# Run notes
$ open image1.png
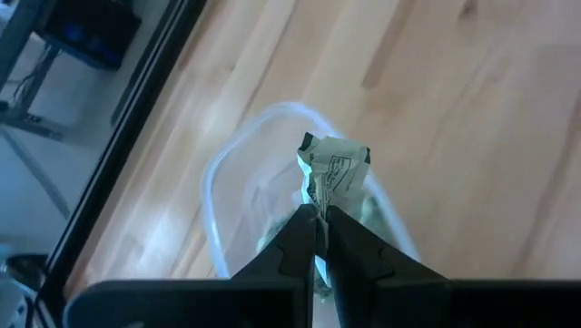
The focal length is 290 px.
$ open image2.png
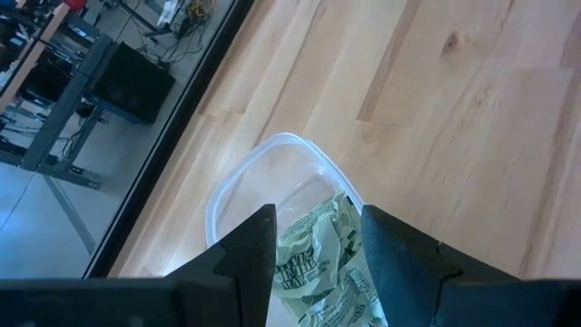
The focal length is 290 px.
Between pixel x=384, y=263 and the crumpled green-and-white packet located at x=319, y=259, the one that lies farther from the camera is the crumpled green-and-white packet located at x=319, y=259.
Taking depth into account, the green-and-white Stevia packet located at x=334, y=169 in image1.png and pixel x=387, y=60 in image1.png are 12.5 centimeters apart.
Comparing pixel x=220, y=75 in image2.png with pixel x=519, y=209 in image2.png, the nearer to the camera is pixel x=519, y=209 in image2.png.
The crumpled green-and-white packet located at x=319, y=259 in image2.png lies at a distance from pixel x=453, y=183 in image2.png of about 8.7 centimeters.
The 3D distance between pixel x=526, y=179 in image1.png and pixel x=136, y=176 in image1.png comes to 32.3 centimeters.
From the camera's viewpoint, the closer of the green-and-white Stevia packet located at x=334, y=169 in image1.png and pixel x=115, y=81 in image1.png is the green-and-white Stevia packet located at x=334, y=169 in image1.png.
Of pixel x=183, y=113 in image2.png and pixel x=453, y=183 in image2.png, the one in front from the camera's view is pixel x=453, y=183 in image2.png.
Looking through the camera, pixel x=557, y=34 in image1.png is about 15.4 centimeters away.
